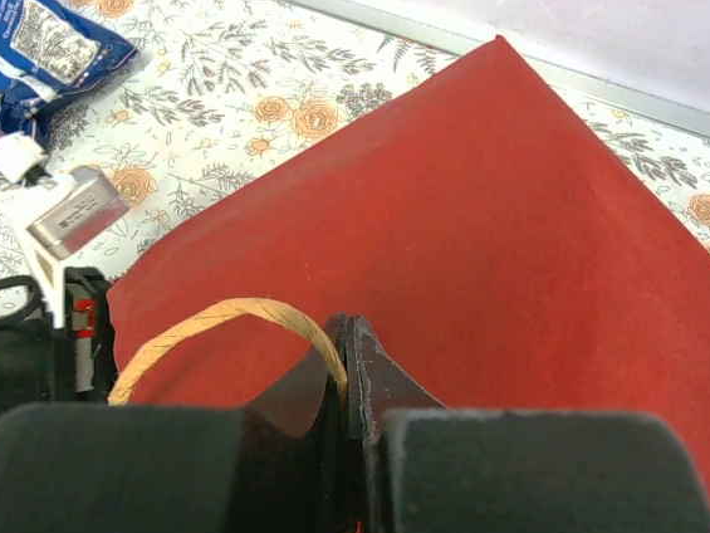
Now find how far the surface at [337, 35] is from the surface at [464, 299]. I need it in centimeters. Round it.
Approximately 31 centimeters
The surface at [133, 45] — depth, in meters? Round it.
Approximately 0.47 meters
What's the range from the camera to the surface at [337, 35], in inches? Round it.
Approximately 18 inches
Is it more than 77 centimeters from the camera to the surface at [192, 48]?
No
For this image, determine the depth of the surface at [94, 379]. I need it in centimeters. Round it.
Approximately 24 centimeters
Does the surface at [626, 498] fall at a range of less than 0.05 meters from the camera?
Yes
